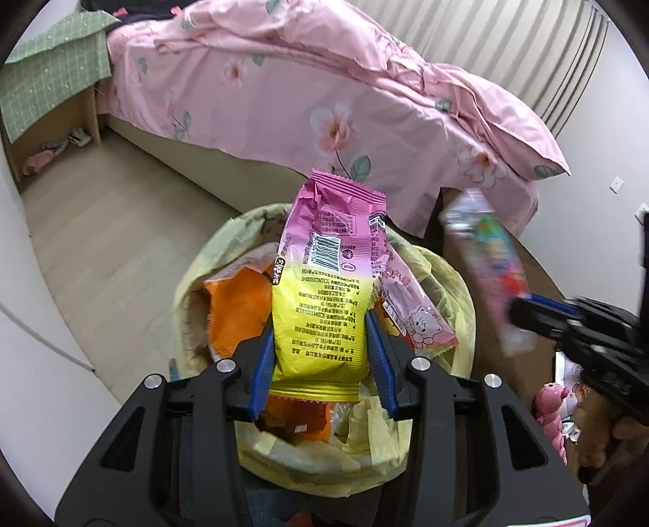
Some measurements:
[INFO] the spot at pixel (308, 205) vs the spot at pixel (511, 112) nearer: the spot at pixel (308, 205)
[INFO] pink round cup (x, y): not found
